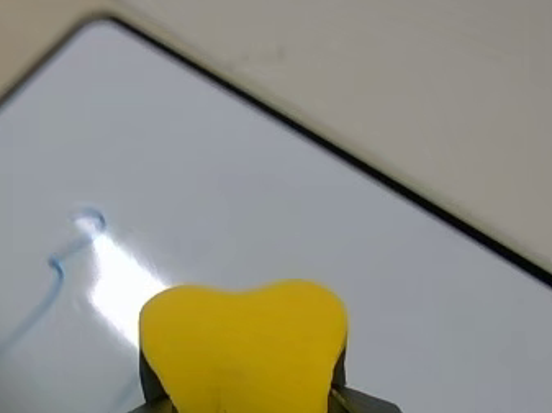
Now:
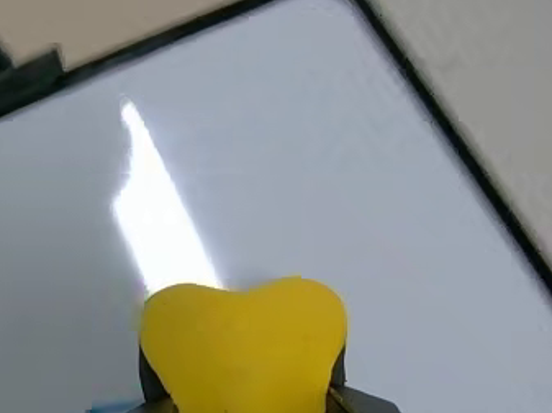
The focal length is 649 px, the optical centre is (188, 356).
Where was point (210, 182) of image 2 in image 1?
[75, 140]
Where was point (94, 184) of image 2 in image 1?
[14, 167]
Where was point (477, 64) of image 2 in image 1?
[199, 22]
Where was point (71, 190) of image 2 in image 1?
[3, 175]
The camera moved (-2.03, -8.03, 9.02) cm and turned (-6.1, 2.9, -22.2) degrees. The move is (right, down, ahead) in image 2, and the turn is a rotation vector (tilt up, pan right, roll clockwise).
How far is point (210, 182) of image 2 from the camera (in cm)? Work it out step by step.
In image 1: (75, 140)
Lens distortion: small
With the camera's turn undone = (75, 140) rotated by (6.1, -2.9, 22.2) degrees = (145, 25)
Disparity in y = 25 − 182 = -157 px
Pixels from centre = 25 − 356 = -331 px
Depth = (focal length × move down − pixels from centre × move ahead) ÷ disparity = (649 × (-8.03) − (-331) × 9.02) ÷ (-157) = (-5211.47 − (-2985.62)) ÷ (-157) = -2225.85 ÷ (-157) = 14.2 cm
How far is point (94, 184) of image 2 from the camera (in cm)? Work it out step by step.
In image 1: (14, 167)
Lens distortion: small
With the camera's turn undone = (14, 167) rotated by (6.1, -2.9, 22.2) degrees = (74, 26)
Disparity in y = 26 − 184 = -158 px
Pixels from centre = 26 − 356 = -330 px
Depth = (focal length × move down − pixels from centre × move ahead) ÷ disparity = (649 × (-8.03) − (-330) × 9.02) ÷ (-158) = (-5211.47 − (-2976.6)) ÷ (-158) = -2234.87 ÷ (-158) = 14.1 cm
